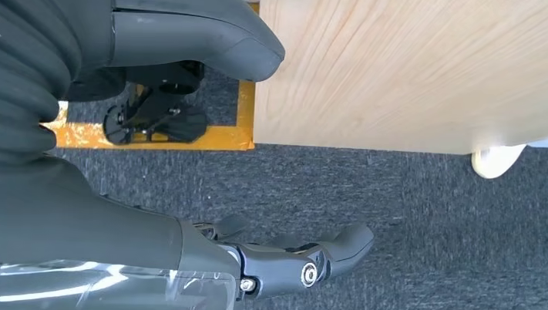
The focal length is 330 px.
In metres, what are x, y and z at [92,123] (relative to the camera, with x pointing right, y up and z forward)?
(-0.427, 0.074, 0.790)

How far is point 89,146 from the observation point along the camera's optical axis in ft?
2.567

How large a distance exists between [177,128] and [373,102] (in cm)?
46.8

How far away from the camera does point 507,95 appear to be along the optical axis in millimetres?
416

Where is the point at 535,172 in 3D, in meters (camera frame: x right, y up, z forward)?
(0.711, -0.047, 0.874)

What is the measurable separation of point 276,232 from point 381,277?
27.8cm

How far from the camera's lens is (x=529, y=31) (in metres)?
0.265

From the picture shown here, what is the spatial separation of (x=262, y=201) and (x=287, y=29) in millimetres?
564

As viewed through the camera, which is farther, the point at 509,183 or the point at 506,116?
the point at 509,183

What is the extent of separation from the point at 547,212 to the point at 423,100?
2.312ft

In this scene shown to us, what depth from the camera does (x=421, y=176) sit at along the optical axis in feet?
2.770

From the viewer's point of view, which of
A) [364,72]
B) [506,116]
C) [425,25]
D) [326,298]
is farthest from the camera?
[326,298]

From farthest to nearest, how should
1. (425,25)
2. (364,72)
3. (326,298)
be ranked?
(326,298) > (364,72) > (425,25)

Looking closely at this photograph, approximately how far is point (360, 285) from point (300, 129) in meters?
0.414

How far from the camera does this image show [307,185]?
2.675 feet

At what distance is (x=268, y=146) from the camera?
0.820m

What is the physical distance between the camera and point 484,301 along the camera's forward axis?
0.809 meters

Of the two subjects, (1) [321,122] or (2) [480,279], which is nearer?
(1) [321,122]

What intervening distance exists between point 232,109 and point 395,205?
1.557 feet

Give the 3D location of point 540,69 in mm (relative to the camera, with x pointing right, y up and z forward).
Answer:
(281, 90, 336)

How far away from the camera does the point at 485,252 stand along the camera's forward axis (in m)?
0.829

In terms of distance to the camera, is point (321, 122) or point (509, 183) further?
point (509, 183)

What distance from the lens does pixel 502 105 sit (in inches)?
17.85
